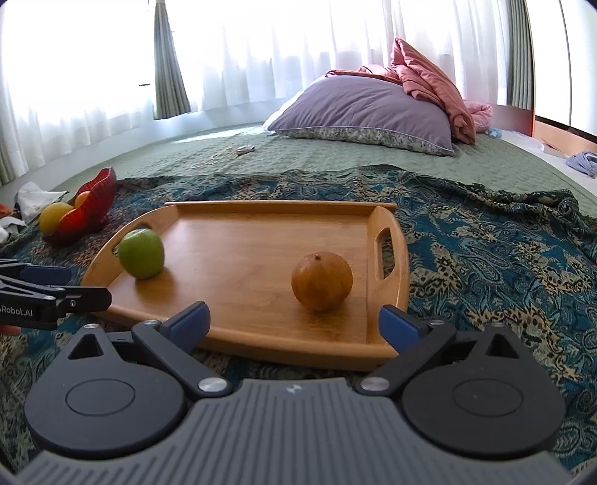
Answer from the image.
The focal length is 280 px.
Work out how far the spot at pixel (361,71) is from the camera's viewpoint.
roughly 104.8 cm
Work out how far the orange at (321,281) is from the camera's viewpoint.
roughly 21.1 cm
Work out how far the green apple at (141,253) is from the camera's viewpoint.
roughly 26.6 cm
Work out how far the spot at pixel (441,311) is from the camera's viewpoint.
roughly 21.3 cm
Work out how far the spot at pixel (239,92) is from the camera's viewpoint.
roughly 151.8 cm
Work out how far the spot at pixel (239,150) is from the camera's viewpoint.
roughly 82.7 cm
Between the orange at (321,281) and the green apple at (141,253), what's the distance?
roughly 19.3 cm
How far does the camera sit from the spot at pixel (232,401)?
roughly 5.1 cm
